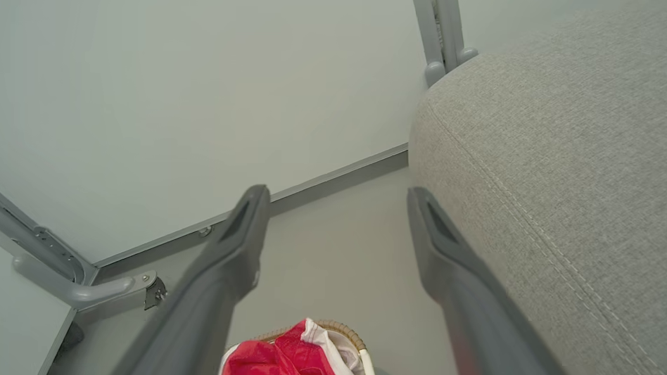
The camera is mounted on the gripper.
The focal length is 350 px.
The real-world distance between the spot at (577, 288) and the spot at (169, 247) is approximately 94.1 cm.
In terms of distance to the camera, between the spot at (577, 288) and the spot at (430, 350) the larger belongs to the spot at (430, 350).
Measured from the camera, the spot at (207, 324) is 7.0 cm away.
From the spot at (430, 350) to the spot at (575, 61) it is 42.8 cm.
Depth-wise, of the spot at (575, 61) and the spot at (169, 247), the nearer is the spot at (575, 61).
